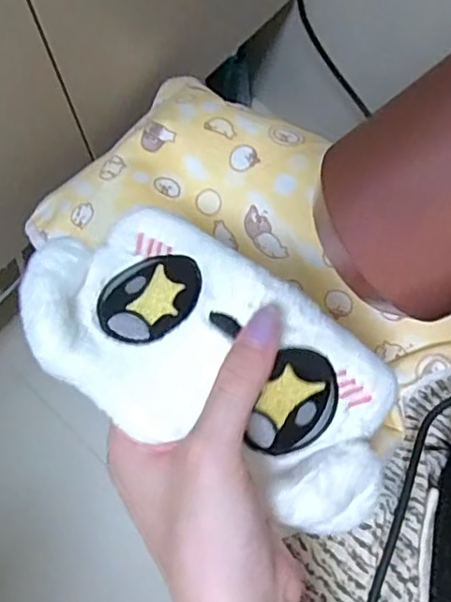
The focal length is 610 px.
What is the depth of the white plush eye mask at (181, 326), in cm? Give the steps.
Endpoints: (26, 266), (381, 483)
Real size ≈ 18.2 cm
Size in pixels = √((381 - 26)² + (483 - 266)²) = 416 px
Distance = focal length · real size / size in pixels = 610 · 18.2 / 416 = 26.7 cm
